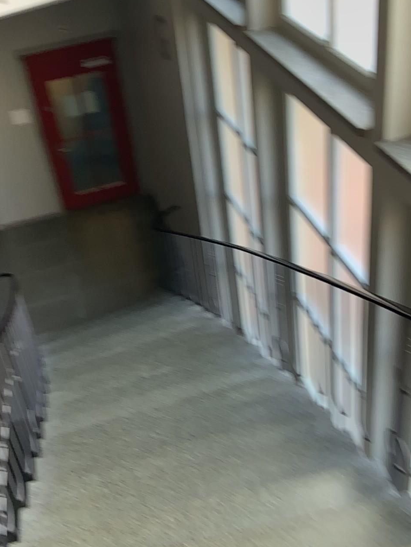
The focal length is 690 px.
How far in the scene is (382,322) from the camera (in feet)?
11.0

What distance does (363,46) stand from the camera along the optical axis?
3.60 meters

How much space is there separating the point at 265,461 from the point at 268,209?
2.14 metres

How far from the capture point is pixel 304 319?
4214 millimetres

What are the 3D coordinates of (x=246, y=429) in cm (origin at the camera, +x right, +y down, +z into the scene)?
(22, 85, 382)

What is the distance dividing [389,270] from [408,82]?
34.6 inches

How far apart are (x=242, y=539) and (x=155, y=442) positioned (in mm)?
1256

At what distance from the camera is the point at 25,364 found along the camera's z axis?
402cm

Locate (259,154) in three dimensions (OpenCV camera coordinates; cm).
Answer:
(38, -85, 487)

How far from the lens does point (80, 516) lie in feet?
10.2

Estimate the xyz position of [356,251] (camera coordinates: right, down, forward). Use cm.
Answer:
(86, -13, 397)

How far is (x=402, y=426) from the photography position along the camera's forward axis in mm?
2890

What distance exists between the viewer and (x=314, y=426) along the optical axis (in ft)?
12.2

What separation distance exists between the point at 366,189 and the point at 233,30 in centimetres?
150

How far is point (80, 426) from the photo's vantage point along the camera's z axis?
4.35m

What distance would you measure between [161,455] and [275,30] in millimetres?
2471

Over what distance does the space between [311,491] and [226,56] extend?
122 inches

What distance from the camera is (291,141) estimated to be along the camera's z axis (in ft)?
14.7
